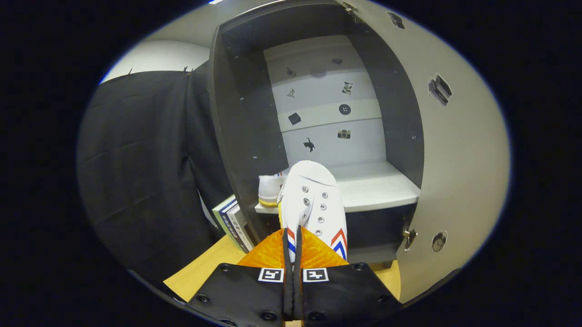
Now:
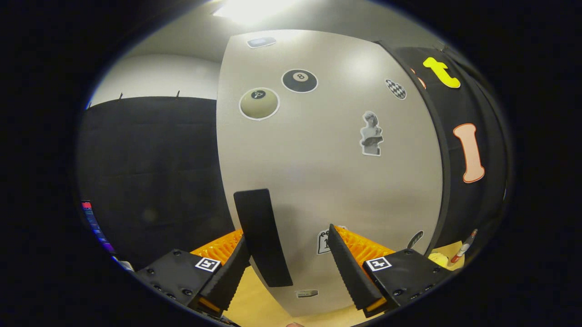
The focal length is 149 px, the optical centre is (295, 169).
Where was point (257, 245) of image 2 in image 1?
moved
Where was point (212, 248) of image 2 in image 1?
moved
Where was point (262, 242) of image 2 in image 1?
moved
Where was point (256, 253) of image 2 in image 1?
moved
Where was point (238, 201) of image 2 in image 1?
moved
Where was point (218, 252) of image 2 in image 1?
moved
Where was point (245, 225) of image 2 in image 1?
on the gripper
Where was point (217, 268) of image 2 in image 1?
on the gripper
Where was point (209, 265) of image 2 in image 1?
on the gripper
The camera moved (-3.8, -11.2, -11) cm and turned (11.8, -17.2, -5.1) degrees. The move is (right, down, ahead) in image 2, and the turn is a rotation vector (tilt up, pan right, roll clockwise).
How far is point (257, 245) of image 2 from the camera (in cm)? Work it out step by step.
Match in image 1: it moved, so can't triangulate
Depth ~ 11.7 cm
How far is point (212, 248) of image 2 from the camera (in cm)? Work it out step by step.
Match in image 1: it moved, so can't triangulate
Depth ~ 8.7 cm
